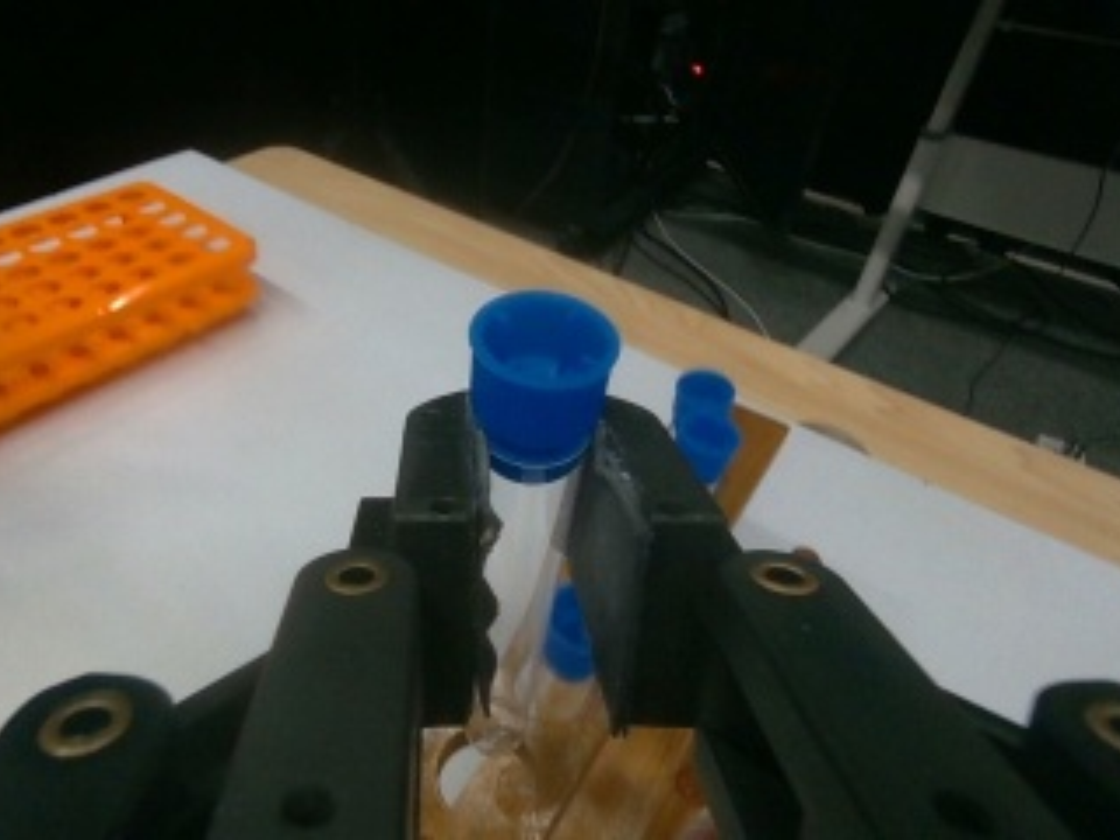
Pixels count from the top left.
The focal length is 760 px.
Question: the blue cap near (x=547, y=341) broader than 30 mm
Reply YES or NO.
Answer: NO

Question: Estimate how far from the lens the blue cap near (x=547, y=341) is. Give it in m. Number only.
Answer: 0.076

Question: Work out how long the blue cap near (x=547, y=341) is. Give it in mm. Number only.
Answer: 19

